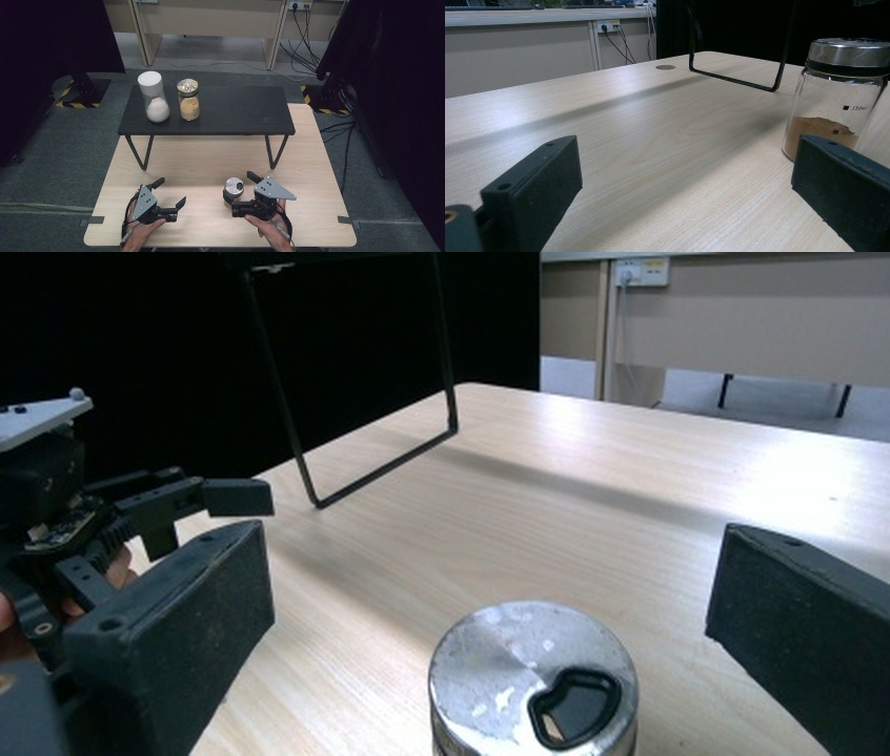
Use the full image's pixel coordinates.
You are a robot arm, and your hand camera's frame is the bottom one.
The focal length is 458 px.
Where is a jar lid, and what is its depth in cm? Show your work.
Pixel: (533, 674)
Edge pixels: (429, 678), (637, 678)
Apparent size = 637 - 429 = 208 px
Real size ≈ 5.3 cm
Distance from the camera = focal length * real size / apparent size = 458 * 5.3 / 208 = 11.7 cm
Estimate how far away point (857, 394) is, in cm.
197.0
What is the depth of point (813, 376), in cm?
132.0
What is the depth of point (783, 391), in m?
2.093
